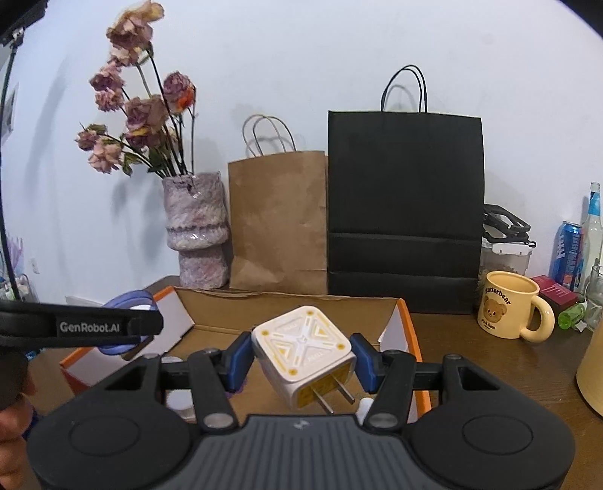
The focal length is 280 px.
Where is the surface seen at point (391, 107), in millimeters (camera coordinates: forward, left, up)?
(444, -167, 310)

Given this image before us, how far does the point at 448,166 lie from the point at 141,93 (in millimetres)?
756

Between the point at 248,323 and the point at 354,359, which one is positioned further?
the point at 248,323

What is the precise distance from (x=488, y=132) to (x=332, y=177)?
1.113 ft

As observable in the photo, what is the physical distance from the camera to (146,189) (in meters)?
0.640

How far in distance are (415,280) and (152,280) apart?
0.690 m

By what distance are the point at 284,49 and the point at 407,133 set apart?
0.331 meters

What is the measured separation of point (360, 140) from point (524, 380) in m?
0.408

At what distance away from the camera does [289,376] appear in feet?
0.359

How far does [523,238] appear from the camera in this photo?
1.185 ft

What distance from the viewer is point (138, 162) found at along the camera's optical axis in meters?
0.463

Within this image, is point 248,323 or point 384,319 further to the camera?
point 248,323

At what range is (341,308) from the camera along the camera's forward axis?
0.347 meters

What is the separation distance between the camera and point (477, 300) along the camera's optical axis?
1.346ft

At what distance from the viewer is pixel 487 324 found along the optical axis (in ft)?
1.149

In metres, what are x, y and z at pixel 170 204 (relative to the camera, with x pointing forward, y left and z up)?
(0.486, 0.254, 0.130)

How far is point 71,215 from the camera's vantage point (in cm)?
76.7

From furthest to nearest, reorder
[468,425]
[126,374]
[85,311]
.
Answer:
[85,311] → [126,374] → [468,425]

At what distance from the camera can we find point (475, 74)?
0.367 metres

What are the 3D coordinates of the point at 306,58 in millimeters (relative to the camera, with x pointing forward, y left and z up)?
(444, -8, 431)

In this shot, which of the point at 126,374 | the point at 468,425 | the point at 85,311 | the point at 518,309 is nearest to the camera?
the point at 468,425

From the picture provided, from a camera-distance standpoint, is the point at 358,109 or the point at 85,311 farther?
the point at 358,109

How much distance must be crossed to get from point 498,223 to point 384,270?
8.21 inches
